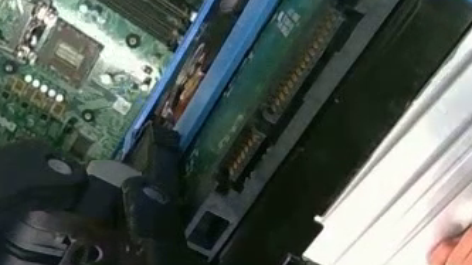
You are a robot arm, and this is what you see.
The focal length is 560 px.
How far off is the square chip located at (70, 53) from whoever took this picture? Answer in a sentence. In camera coordinates, the square chip located at (70, 53) has a depth of 451 mm.
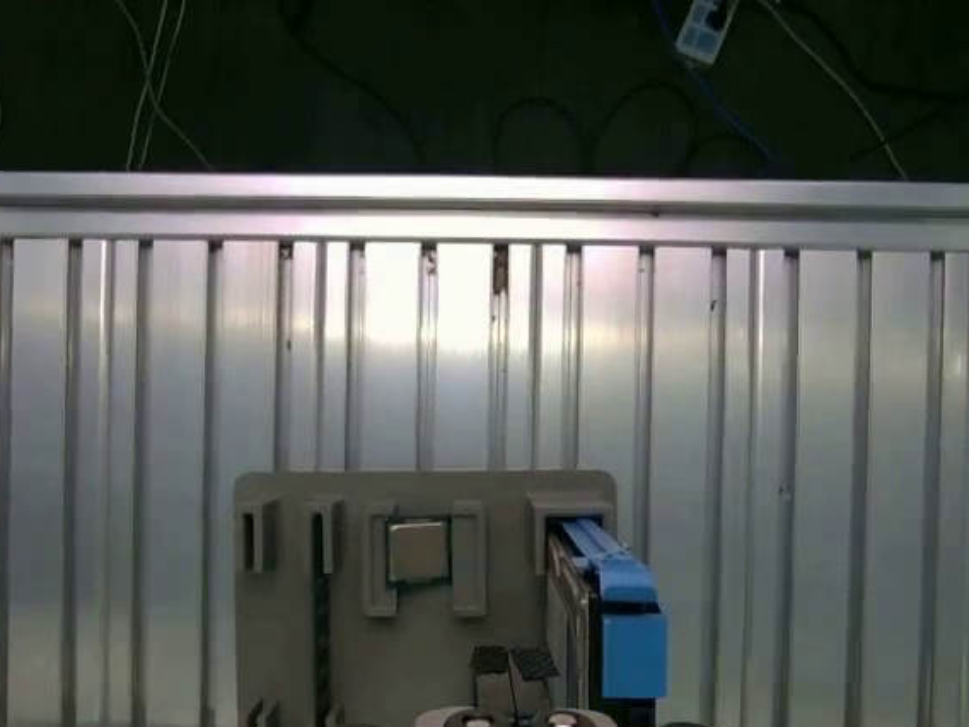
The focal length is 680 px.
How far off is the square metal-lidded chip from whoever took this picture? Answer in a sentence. In camera coordinates, the square metal-lidded chip has a depth of 357 mm.
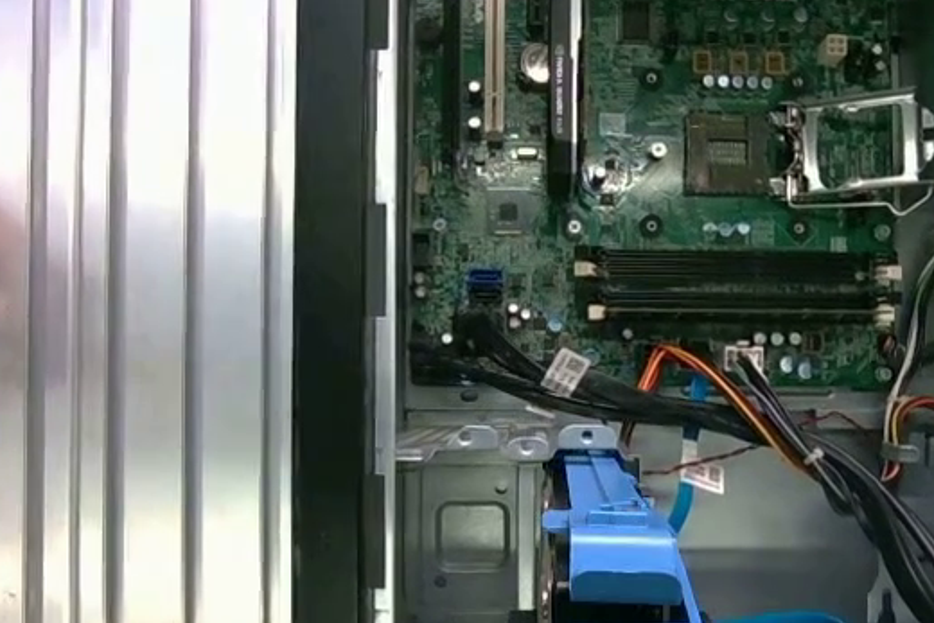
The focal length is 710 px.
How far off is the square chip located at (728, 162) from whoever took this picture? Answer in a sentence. In camera coordinates, the square chip located at (728, 162) has a depth of 357 mm.
